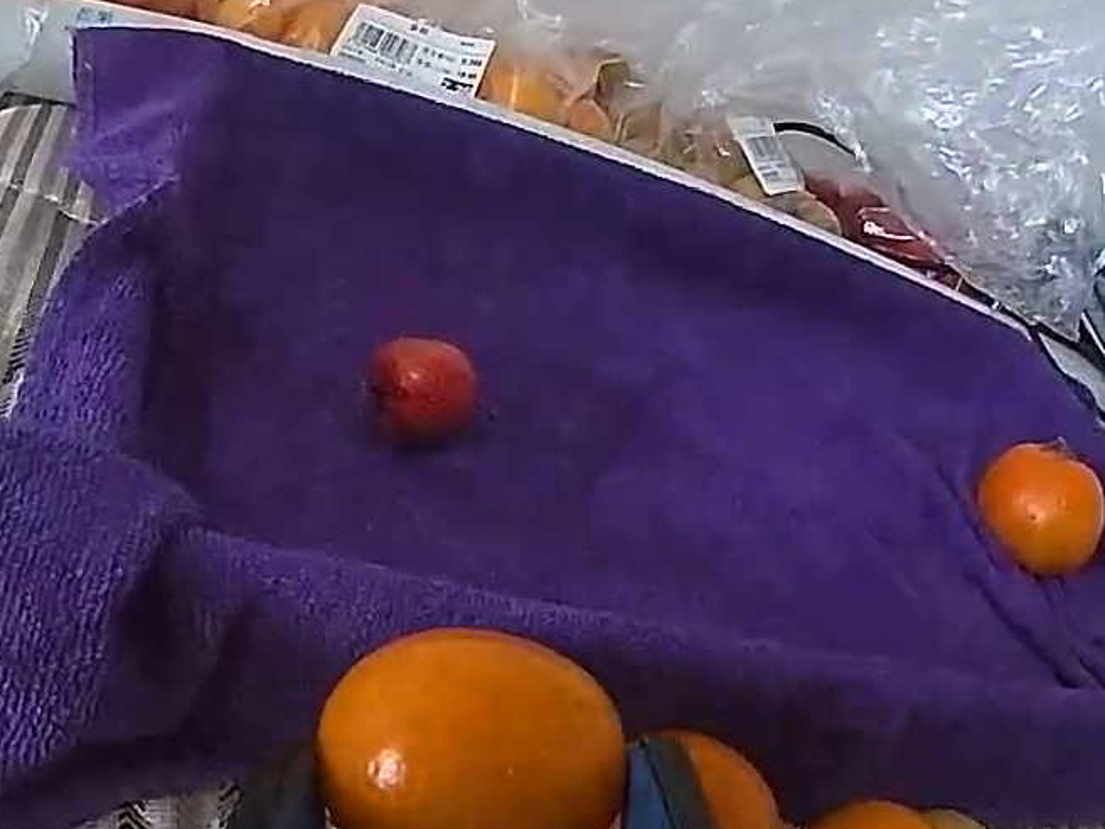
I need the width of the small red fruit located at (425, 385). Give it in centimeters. 2.3
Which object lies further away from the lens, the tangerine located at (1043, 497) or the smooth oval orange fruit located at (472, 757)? tangerine
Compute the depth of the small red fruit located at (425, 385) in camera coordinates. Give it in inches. 8.4
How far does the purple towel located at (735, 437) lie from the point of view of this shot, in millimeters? 278
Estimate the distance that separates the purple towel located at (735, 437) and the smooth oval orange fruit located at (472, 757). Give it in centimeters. 19.1
